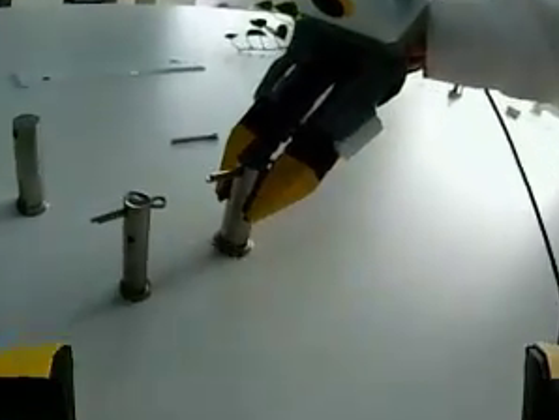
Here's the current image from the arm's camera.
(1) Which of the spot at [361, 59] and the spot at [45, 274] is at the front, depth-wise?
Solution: The spot at [45, 274]
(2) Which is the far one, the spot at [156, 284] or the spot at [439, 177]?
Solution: The spot at [439, 177]
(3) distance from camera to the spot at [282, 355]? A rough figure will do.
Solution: 21 cm
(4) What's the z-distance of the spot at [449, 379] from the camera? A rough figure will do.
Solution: 21 cm
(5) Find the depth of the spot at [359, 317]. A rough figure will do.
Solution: 24 cm
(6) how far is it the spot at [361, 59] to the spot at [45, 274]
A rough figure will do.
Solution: 23 cm
